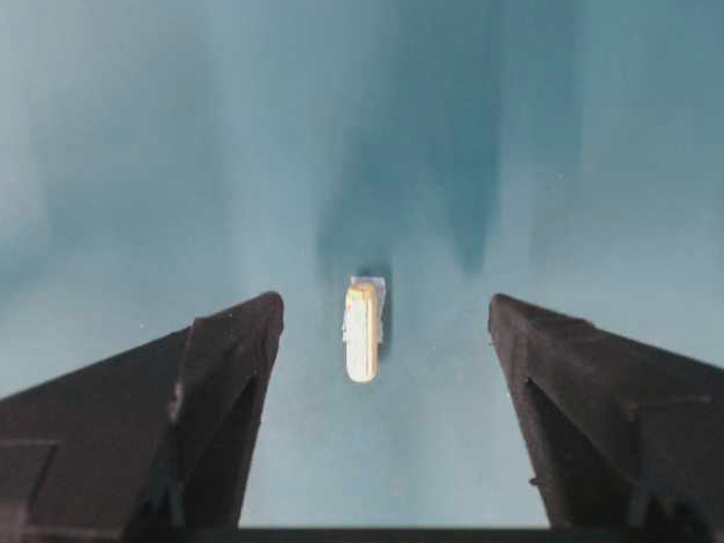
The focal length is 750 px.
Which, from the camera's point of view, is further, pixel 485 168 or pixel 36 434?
pixel 485 168

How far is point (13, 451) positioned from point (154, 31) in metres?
0.094

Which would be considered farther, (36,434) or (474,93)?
(474,93)

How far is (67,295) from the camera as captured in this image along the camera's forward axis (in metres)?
0.160

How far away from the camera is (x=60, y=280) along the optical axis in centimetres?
15.9

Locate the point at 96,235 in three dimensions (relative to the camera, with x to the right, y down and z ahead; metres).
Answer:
(-0.055, -0.008, 0.156)

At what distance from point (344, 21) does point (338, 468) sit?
3.95 inches

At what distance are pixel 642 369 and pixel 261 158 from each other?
0.086 meters

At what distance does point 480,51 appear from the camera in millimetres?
147

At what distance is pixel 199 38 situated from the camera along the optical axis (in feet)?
0.473

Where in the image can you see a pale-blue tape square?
(375,299)

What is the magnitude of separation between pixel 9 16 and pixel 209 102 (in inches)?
1.57

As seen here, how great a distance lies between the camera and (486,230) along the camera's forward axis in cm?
15.8

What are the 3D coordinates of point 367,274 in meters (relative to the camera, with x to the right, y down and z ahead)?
(0.001, 0.001, 0.160)

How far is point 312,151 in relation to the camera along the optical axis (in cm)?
15.2

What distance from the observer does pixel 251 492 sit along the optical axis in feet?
0.591

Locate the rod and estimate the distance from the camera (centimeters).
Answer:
(362, 332), 15.7 centimeters

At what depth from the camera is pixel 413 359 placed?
0.168 metres
